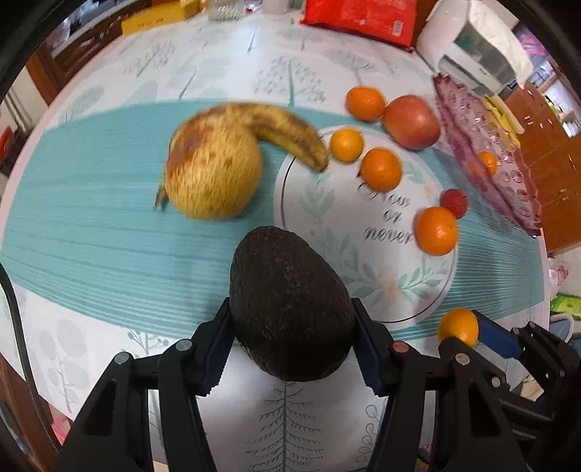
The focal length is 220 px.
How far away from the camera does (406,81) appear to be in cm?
28.0

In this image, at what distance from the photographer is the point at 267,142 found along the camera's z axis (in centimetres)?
18.5

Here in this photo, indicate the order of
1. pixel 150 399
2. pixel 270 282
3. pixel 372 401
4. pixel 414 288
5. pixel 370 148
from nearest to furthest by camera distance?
pixel 270 282 → pixel 150 399 → pixel 372 401 → pixel 414 288 → pixel 370 148

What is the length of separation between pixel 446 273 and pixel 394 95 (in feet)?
0.86

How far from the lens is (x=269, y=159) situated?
7.13 inches

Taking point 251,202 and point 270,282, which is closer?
point 270,282

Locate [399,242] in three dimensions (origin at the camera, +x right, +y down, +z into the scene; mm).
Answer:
(99, -3, 182)

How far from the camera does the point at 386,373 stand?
64 millimetres

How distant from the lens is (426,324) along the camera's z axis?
0.17 m

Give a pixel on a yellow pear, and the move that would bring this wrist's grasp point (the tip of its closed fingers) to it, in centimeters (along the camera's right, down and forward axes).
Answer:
[214, 174], offset (-4.0, -7.4, -1.7)

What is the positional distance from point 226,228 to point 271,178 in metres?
0.06

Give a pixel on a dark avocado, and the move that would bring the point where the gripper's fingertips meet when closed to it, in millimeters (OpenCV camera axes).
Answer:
(290, 305), offset (1, -13, -50)

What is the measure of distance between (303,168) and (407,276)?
0.13 metres

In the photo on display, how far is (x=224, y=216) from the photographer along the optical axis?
136 millimetres

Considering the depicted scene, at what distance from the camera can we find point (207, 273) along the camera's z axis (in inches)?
5.88

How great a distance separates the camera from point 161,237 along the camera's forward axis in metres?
0.15

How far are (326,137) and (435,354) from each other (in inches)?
9.36

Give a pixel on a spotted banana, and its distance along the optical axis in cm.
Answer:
[286,131], 16.2 cm

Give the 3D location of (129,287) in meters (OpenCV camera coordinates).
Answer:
(-0.121, 0.031, 0.135)

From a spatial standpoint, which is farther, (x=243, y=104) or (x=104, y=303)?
(x=243, y=104)
